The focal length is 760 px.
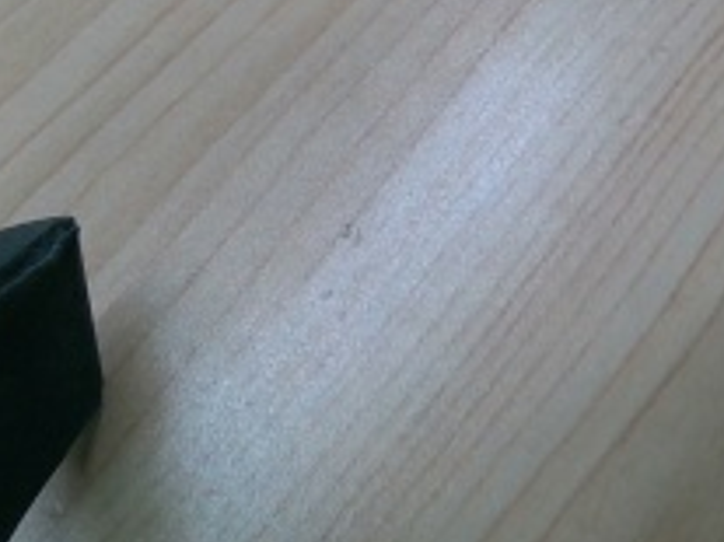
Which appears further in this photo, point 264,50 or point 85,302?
point 264,50

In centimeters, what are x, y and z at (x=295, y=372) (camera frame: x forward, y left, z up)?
(9.9, 0.8, -1.3)

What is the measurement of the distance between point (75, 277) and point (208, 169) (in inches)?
1.29

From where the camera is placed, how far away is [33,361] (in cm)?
7.6

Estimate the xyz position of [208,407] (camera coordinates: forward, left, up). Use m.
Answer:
(0.098, 0.019, -0.017)

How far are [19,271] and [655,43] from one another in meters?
0.095

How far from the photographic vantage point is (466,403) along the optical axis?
0.096 m

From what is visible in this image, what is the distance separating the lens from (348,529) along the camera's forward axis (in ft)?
0.299

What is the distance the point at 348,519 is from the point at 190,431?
0.074 ft

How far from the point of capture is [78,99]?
0.116m

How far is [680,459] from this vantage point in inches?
3.61

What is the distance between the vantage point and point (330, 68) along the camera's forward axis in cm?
11.6

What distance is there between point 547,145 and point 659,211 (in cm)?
1.9

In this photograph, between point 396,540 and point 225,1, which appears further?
point 225,1

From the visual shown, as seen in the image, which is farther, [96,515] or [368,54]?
[368,54]

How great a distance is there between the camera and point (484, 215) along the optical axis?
4.15 inches

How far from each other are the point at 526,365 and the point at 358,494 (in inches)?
1.05

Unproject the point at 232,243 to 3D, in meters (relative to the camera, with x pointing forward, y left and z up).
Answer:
(0.106, 0.018, 0.004)

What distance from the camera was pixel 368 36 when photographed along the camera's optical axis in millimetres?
118

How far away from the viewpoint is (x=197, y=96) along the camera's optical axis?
11.5cm
